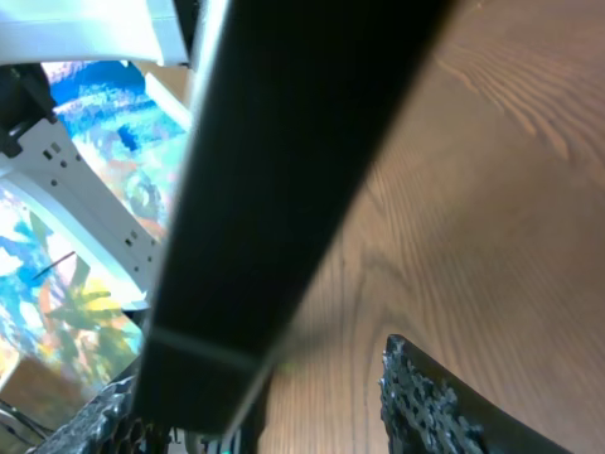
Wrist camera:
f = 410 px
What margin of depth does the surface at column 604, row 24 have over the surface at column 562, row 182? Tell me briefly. Roughly 12.0 cm farther from the camera.
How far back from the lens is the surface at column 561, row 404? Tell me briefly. About 27.4 cm from the camera.
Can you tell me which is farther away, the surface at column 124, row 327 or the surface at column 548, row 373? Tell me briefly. Farther: the surface at column 124, row 327
